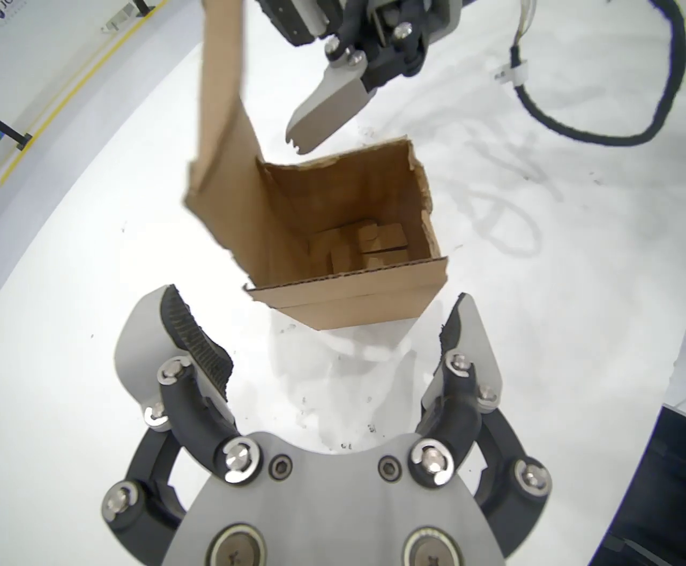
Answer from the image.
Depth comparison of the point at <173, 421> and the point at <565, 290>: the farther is the point at <565, 290>.
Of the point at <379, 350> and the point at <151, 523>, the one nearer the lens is the point at <151, 523>.
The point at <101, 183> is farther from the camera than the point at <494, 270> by 103 millimeters.
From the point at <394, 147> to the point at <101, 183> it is 350 millimeters.
